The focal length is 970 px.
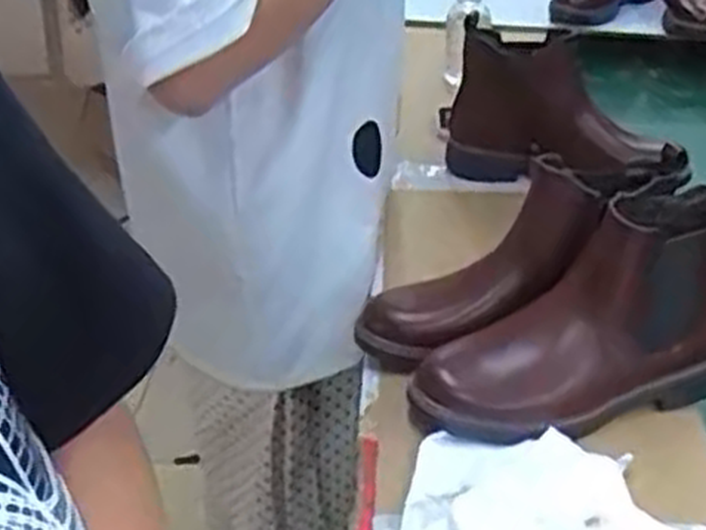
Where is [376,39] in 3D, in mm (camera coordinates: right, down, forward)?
(20, -191, 825)

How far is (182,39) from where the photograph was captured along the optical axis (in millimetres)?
658

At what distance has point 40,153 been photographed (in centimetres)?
34.9

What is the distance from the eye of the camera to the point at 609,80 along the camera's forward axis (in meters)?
1.370

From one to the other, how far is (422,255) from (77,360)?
0.726 metres

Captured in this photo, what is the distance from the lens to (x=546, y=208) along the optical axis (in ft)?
2.411

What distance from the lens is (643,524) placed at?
0.630 meters

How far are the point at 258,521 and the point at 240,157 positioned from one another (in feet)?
1.204

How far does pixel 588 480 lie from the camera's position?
2.140 feet

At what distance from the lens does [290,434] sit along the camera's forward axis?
0.929 metres

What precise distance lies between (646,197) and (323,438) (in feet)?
1.289

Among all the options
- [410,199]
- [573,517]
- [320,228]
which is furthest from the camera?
[410,199]

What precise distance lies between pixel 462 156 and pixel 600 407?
1.374 feet

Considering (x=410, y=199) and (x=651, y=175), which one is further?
(x=410, y=199)

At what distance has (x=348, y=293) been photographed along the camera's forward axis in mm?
851

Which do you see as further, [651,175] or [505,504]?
[651,175]

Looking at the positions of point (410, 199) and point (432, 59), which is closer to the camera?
point (410, 199)

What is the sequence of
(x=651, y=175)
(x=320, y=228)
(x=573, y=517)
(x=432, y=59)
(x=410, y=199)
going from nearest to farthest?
1. (x=573, y=517)
2. (x=651, y=175)
3. (x=320, y=228)
4. (x=410, y=199)
5. (x=432, y=59)

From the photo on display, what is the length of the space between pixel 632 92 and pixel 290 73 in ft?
2.301

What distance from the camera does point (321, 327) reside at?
0.855 metres

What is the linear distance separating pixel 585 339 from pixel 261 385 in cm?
32.9

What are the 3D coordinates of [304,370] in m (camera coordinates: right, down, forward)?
(-0.043, 0.094, 0.868)

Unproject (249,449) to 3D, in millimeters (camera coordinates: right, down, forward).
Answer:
(-98, 174, 919)
